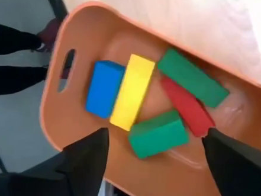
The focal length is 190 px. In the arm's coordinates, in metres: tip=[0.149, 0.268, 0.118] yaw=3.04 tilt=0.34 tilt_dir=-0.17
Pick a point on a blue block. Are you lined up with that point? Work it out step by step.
Blue block: pixel (103, 88)
Going straight down, the gripper lands at: (183, 89)
Offset right in the picture: about -0.087 m
Offset up in the picture: about -0.003 m
Picture right, in the arm's axes = (cos(yaw), sin(yaw)) = (cos(3.04), sin(3.04)) = (-0.995, 0.101)
Picture up, in the arm's axes = (-sin(yaw), cos(yaw)) = (-0.101, -0.995)
Move = offset right * picture right + offset up * picture up = -0.087 * (-0.995, 0.101) + (-0.003) * (-0.101, -0.995) = (0.087, -0.006) m
Goal = tip + move = (0.149, 0.268) + (0.087, -0.006) = (0.236, 0.262) m
Length of the move = sqrt(0.087^2 + (-0.006)^2) = 0.087 m
Lined up (within 0.02 m)? 0.087 >= 0.02, so no
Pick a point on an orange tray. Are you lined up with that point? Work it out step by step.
Orange tray: pixel (62, 106)
Going straight down, the gripper lands at: (183, 89)
Offset right in the picture: about -0.122 m
Offset up in the picture: about -0.019 m
Picture right, in the arm's axes = (cos(yaw), sin(yaw)) = (cos(3.04), sin(3.04)) = (-0.995, 0.101)
Picture up, in the arm's axes = (-sin(yaw), cos(yaw)) = (-0.101, -0.995)
Move = offset right * picture right + offset up * picture up = -0.122 * (-0.995, 0.101) + (-0.019) * (-0.101, -0.995) = (0.123, 0.007) m
Goal = tip + move = (0.149, 0.268) + (0.123, 0.007) = (0.272, 0.275) m
Length of the move = sqrt(0.123^2 + 0.007^2) = 0.123 m
Lined up (within 0.02 m)? 0.123 >= 0.02, so no
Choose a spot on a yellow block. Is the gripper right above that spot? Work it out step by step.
Yellow block: pixel (134, 90)
Going straight down, the gripper lands at: (183, 89)
Offset right in the picture: about -0.056 m
Offset up in the picture: about -0.007 m
Picture right, in the arm's axes = (cos(yaw), sin(yaw)) = (cos(3.04), sin(3.04)) = (-0.995, 0.101)
Picture up, in the arm's axes = (-sin(yaw), cos(yaw)) = (-0.101, -0.995)
Move = offset right * picture right + offset up * picture up = -0.056 * (-0.995, 0.101) + (-0.007) * (-0.101, -0.995) = (0.056, 0.001) m
Goal = tip + move = (0.149, 0.268) + (0.056, 0.001) = (0.205, 0.269) m
Length of the move = sqrt(0.056^2 + 0.001^2) = 0.056 m
Lined up (within 0.02 m)? 0.056 >= 0.02, so no
